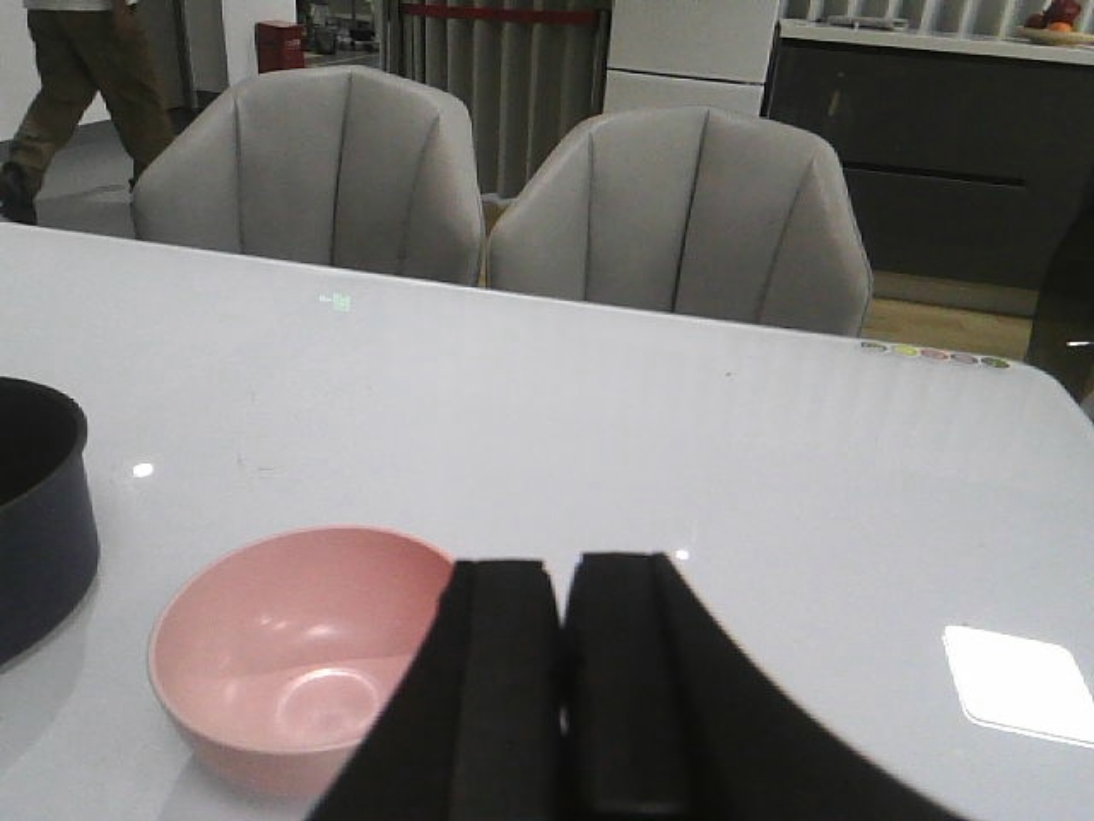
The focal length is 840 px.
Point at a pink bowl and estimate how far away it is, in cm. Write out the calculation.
Location: (282, 649)
Endpoints: (205, 762), (361, 527)
Size in the image = √((361 − 205)² + (762 − 527)²) = 282 px
Physical size ≈ 13.0 cm
Distance = focal length × physical size / size in the image = 840 × 13.0 / 282 = 38.7 cm
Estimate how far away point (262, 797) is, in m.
0.35
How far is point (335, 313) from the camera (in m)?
0.82
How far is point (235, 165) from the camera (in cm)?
118.9
